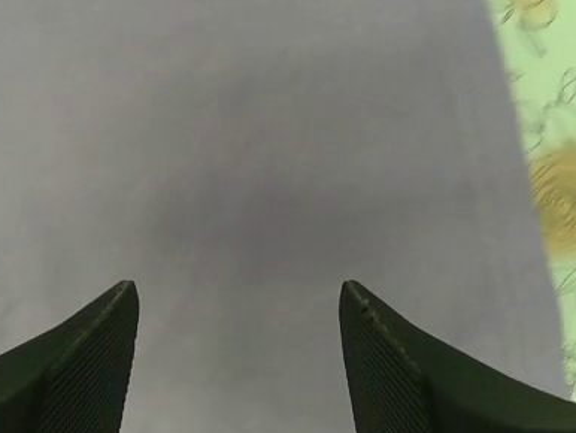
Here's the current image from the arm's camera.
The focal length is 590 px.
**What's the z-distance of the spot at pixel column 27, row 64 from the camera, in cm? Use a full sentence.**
The camera is separated from the spot at pixel column 27, row 64 by 19.9 centimeters.

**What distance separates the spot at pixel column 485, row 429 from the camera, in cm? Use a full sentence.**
Seen from the camera, the spot at pixel column 485, row 429 lies at a depth of 6.3 centimeters.

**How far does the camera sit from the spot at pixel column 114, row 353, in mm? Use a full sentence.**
The spot at pixel column 114, row 353 sits 121 millimeters from the camera.

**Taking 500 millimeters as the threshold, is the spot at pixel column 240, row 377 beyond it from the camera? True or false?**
False

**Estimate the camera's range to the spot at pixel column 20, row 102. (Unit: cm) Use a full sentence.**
The estimated depth of the spot at pixel column 20, row 102 from the camera is 20.2 centimeters.

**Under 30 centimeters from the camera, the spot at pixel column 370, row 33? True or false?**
True

